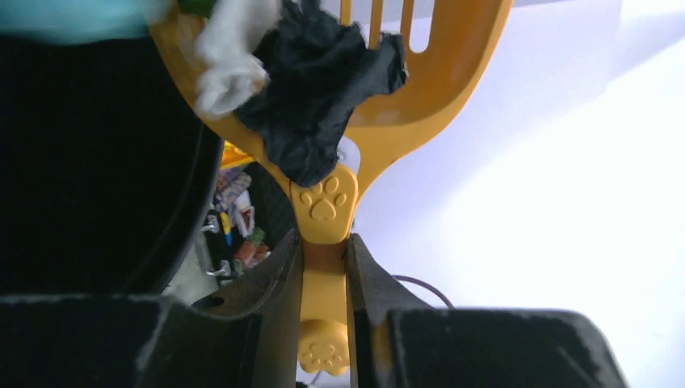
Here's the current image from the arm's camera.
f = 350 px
In this picture, how far from the camera is the point at (298, 234), in centimetres? -> approximately 13 cm
What distance is the point at (338, 249) from the camera at, in centimetres? -> approximately 13 cm
How far does the camera sit from the point at (272, 288), in centimetres? -> approximately 8 cm
How far off is the point at (58, 103) from whoever took this picture, in centimetres? -> approximately 16 cm
10 cm: is the point at (153, 162) farther than that from the camera? (Y/N) -> Y
